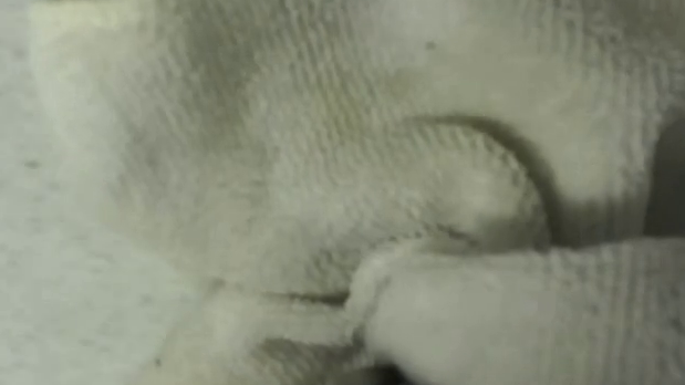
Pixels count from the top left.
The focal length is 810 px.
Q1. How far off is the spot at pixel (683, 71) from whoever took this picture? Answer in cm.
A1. 13.5

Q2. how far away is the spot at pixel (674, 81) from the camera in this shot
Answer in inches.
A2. 5.3

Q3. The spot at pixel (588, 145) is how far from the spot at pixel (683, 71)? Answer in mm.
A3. 18

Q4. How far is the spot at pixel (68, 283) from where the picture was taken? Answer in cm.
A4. 18.7

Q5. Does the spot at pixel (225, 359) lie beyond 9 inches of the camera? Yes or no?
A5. No

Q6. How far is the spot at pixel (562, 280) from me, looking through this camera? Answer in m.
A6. 0.118

